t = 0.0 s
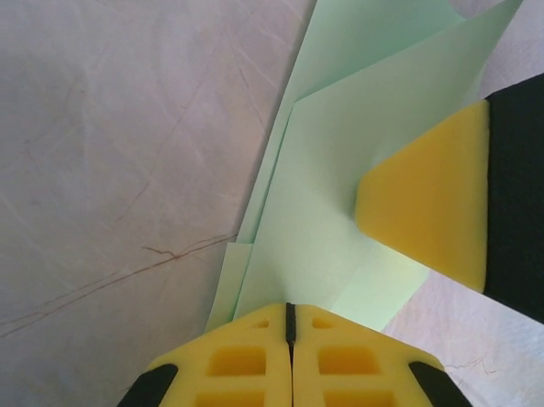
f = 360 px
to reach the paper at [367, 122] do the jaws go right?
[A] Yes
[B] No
A
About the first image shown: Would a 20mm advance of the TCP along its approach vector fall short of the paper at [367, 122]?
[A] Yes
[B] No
A
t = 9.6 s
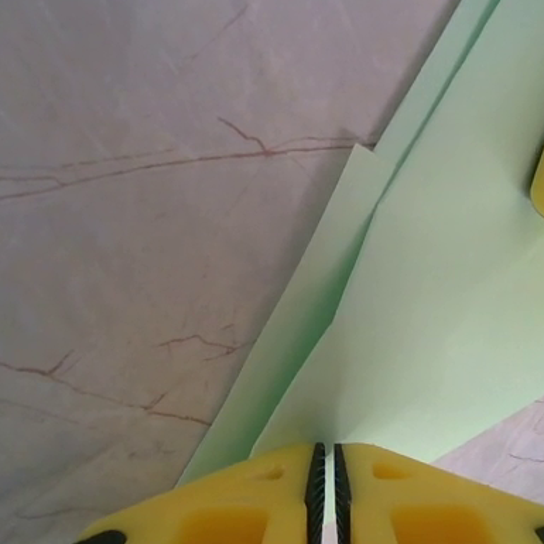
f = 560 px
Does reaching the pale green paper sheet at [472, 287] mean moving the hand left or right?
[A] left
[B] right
B
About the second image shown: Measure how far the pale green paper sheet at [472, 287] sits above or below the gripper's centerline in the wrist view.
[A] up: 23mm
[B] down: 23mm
A
